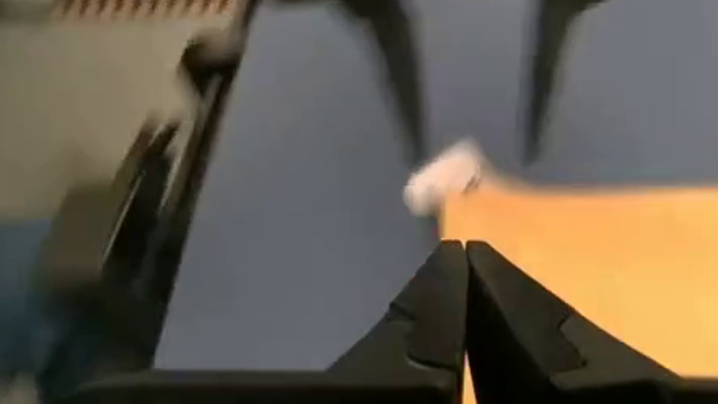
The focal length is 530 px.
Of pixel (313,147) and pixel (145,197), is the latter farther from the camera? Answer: no
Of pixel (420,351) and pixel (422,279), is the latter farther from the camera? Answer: yes
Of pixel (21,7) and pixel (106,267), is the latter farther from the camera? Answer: no
